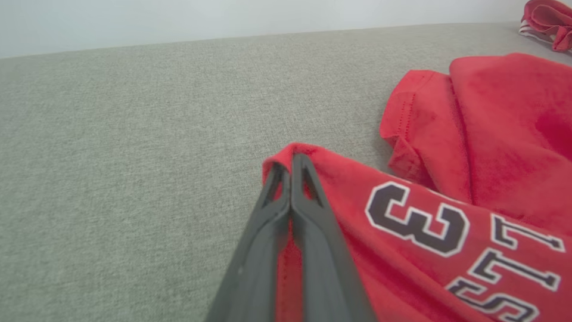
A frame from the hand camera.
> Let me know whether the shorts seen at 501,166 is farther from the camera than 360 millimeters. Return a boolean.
False
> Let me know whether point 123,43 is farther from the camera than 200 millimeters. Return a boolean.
True
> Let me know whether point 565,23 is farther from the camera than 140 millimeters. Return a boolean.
True
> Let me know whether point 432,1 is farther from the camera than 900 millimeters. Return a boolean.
False
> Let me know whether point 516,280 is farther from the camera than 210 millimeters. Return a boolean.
False
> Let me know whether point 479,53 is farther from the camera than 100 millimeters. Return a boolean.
True
